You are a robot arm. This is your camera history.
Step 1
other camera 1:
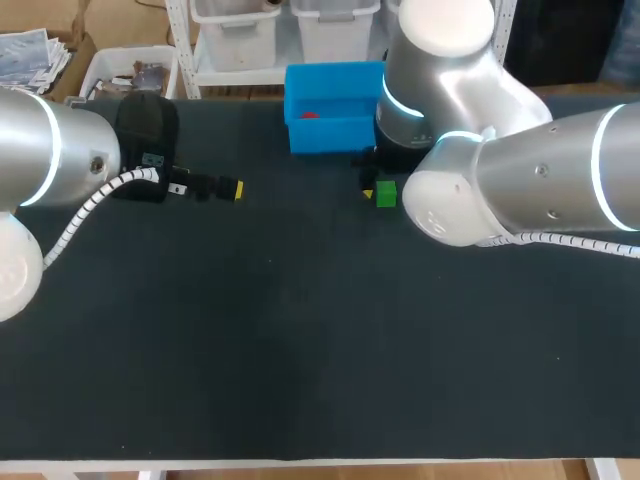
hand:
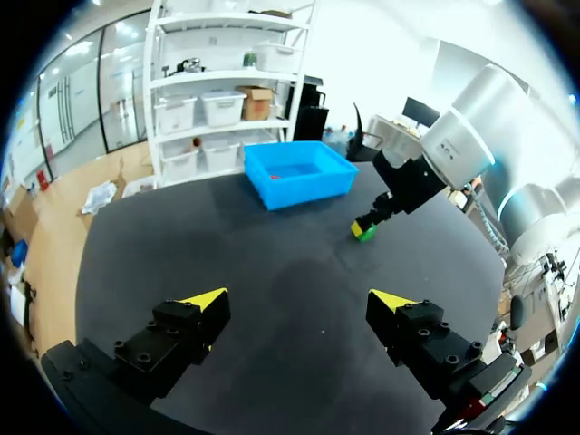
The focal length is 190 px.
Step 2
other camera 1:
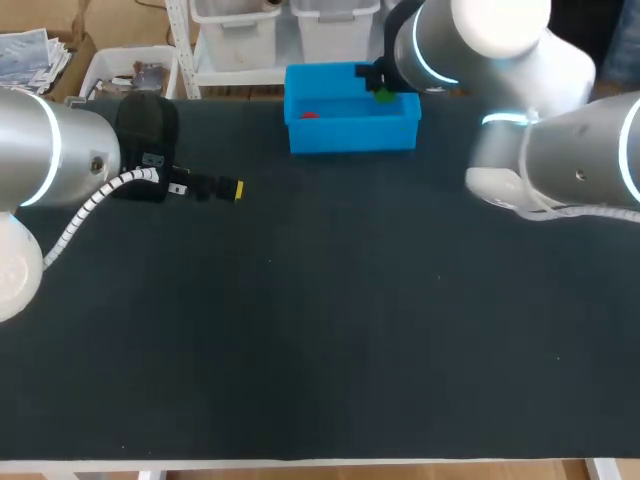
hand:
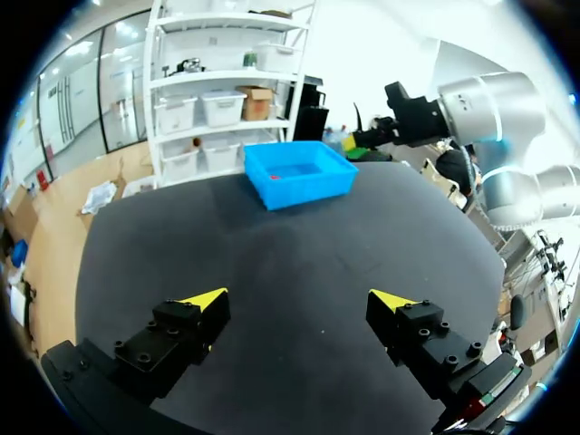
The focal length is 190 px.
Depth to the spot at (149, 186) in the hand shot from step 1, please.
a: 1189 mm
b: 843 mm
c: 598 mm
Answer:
a
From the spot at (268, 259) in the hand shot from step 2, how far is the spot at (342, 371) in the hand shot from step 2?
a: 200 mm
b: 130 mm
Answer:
a
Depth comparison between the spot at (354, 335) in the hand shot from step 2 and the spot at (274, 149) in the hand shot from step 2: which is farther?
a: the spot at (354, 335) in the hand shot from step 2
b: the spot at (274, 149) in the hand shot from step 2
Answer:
b
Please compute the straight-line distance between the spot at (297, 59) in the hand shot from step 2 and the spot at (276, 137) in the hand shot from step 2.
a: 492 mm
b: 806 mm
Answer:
b
